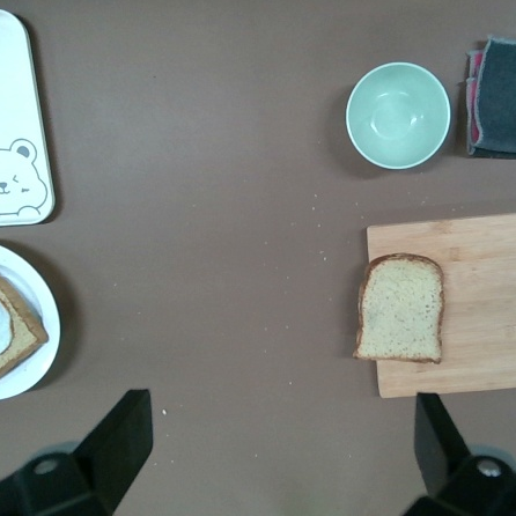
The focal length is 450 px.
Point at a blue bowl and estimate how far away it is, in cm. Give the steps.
Pixel: (398, 111)
Edges: (397, 63), (397, 168)
Size in the image = 168 - 63 = 105 px
Real size ≈ 11.9 cm
Depth = focal length * real size / size in the image = 450 * 11.9 / 105 = 51.0 cm
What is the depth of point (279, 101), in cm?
56.7
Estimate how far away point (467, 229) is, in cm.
57.4
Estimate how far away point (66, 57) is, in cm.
56.5
